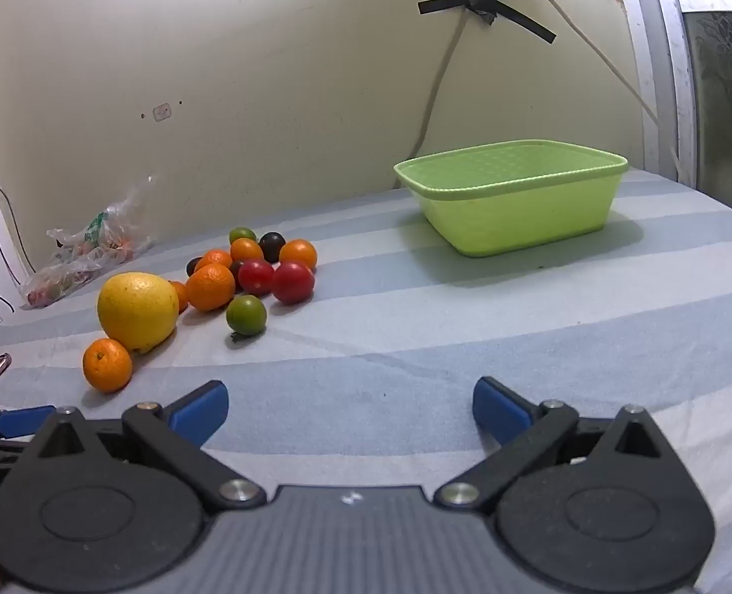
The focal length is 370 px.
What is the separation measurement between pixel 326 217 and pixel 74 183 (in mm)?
532

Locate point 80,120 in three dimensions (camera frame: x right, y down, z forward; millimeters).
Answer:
(-510, -323, 473)

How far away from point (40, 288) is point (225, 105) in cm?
44.9

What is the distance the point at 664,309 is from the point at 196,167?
1.957ft

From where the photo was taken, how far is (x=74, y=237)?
516mm

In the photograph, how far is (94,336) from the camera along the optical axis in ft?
0.990

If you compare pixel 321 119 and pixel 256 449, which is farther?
pixel 321 119

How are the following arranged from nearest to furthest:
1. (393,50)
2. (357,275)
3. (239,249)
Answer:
(357,275) → (239,249) → (393,50)

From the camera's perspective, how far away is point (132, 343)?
0.236 m

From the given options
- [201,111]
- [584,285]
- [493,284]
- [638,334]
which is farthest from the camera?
[201,111]

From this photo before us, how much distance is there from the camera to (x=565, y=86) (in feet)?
1.343

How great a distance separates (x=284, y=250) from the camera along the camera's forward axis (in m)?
0.291

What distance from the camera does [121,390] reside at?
8.37 inches

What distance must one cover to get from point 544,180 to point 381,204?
0.255 metres

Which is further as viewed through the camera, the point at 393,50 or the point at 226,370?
the point at 393,50

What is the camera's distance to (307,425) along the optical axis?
158mm

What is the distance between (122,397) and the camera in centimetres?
20.6

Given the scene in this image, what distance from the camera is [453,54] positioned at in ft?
1.354

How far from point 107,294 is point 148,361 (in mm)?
58

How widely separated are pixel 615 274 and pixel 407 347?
13.6 centimetres

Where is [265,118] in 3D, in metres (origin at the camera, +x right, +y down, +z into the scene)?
(-0.141, -0.254, 0.479)

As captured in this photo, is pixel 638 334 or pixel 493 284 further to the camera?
pixel 493 284

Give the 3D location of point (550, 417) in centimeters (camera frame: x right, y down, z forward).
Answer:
(4.6, 2.9, 8.1)
